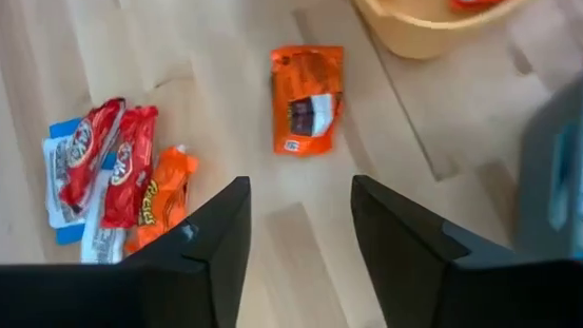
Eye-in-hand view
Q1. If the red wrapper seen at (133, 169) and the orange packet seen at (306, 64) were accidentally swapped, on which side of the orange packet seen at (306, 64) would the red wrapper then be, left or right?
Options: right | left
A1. right

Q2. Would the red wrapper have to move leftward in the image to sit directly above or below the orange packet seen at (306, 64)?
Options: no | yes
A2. no

